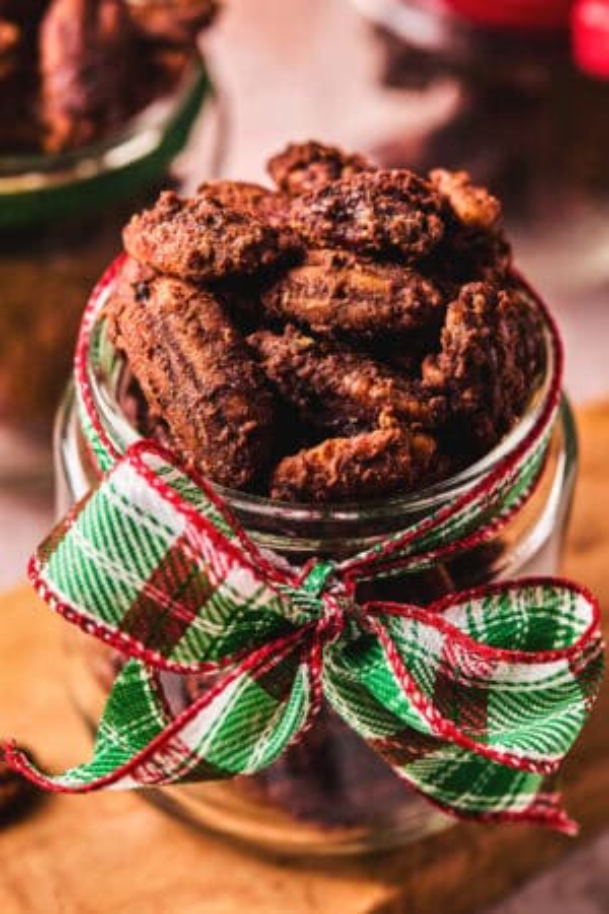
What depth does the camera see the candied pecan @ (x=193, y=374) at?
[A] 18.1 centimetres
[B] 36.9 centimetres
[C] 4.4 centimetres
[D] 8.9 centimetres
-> B
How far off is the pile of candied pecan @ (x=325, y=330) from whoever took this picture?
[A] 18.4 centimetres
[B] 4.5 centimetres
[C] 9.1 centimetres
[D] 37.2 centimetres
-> D
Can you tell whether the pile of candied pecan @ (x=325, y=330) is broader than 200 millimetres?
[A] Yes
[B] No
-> B
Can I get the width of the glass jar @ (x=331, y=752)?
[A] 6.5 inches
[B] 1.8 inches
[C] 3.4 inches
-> C
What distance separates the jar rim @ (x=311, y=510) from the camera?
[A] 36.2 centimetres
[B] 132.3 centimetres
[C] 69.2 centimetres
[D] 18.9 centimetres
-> A
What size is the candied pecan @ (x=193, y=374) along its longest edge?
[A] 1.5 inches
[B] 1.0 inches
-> A
